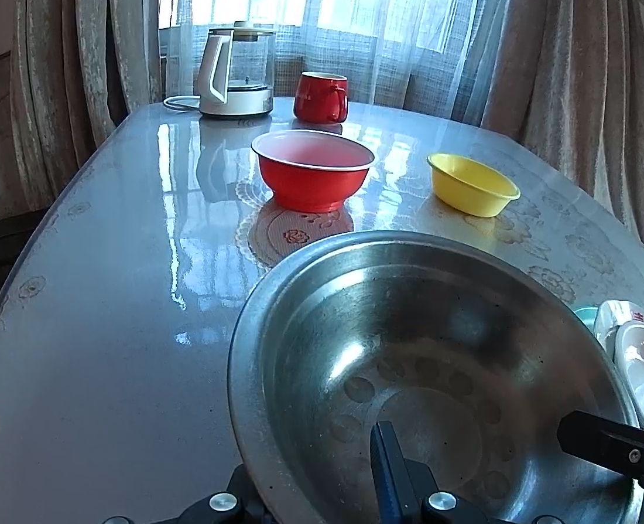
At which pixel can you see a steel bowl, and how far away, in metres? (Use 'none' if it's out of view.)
(427, 374), 0.173 m
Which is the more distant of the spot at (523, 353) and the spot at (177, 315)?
The spot at (177, 315)
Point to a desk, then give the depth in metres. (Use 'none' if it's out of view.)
(98, 339), 0.184 m
